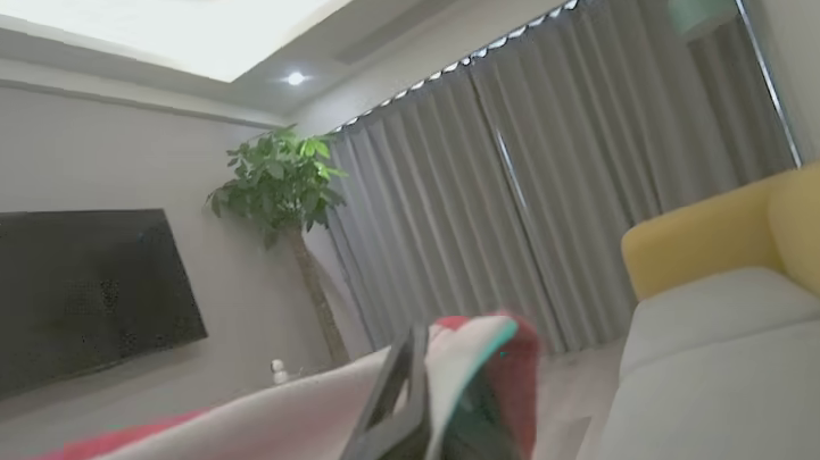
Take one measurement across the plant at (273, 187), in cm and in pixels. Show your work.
Actual span ≈ 71.5 cm
Opposite edges: (215, 211), (328, 165)
Span in pixels = sqrt((328 - 215)^2 + (211 - 165)^2) = 122 px
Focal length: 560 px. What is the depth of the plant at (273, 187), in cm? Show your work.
Distance = focal length * actual span / span in pixels = 560 * 71.5 / 122 = 328.2 cm
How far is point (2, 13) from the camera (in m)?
2.296
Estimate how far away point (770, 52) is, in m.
2.744
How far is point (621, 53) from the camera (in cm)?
326.2
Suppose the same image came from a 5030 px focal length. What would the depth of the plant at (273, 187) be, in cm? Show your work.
Distance = focal length * actual span / span in pixels = 5030 * 71.5 / 122 = 2947.9 cm
